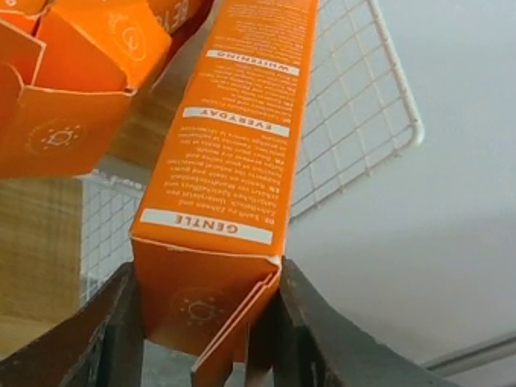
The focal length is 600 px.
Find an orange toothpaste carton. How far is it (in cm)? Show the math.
Pixel: (215, 206)
Edge pixels: (144, 193), (287, 212)
Size in the image = √((287 − 144)² + (212 − 193)²) = 144 px
Actual size ≈ 3.1 cm
Distance from the camera = focal length × actual size ÷ size in the image = 600 × 3.1 ÷ 144 = 12.9 cm
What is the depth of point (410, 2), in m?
0.400
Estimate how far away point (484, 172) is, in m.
0.573
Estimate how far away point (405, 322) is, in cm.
88.0
